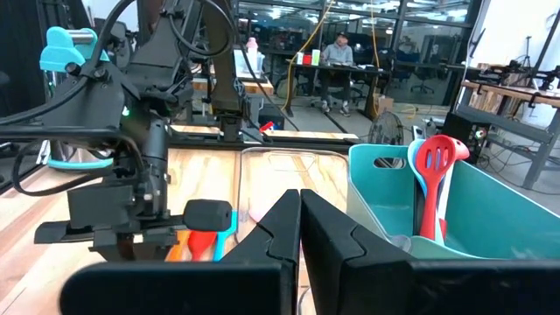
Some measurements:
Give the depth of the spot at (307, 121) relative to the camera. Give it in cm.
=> approximately 356.8 cm
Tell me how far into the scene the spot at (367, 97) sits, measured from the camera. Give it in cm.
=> approximately 413.4 cm
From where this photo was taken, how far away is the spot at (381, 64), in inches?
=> approximately 162.9 in
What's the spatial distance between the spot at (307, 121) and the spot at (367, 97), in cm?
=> approximately 115.9 cm
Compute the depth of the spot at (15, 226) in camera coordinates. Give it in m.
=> approximately 0.393 m
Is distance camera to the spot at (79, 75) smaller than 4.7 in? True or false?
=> false
